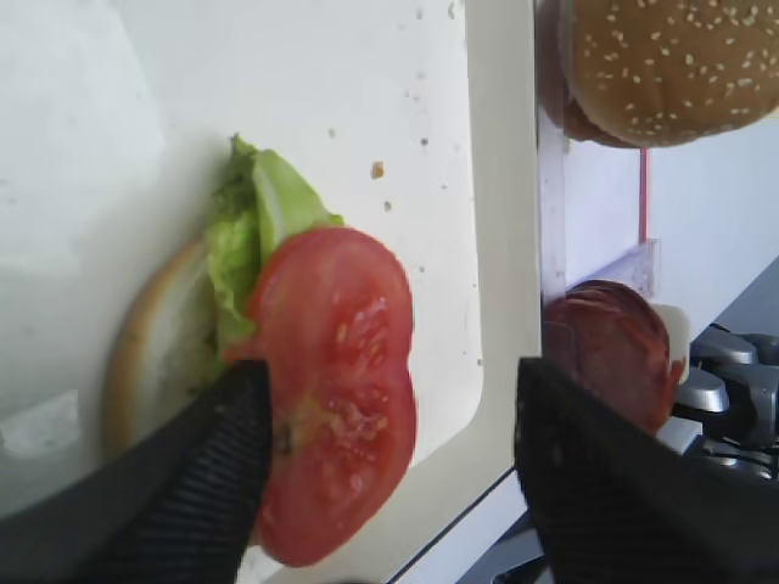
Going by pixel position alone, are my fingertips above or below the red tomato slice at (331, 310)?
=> below
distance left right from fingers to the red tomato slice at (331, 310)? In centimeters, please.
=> 1.5 to the left
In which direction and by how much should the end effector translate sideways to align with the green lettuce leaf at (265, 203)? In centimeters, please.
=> 3.0 to the left
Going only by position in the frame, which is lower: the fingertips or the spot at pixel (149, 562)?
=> the spot at pixel (149, 562)
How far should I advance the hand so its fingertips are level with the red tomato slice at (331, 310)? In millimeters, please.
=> 31
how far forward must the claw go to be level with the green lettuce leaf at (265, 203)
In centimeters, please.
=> 3.2
